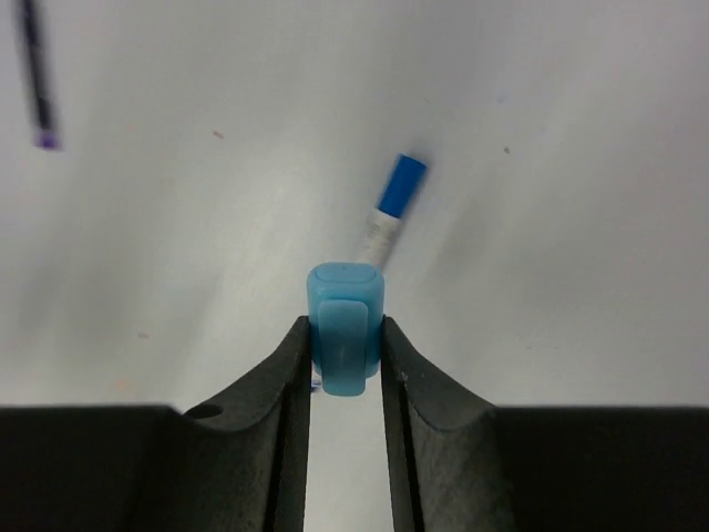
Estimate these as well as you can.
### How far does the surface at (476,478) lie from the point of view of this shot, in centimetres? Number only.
4.7

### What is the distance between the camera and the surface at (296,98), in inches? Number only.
9.3

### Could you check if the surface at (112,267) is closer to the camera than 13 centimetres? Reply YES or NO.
NO

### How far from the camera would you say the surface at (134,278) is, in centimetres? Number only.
27.3

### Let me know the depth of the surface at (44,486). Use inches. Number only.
1.2

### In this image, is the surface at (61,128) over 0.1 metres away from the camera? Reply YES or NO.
YES

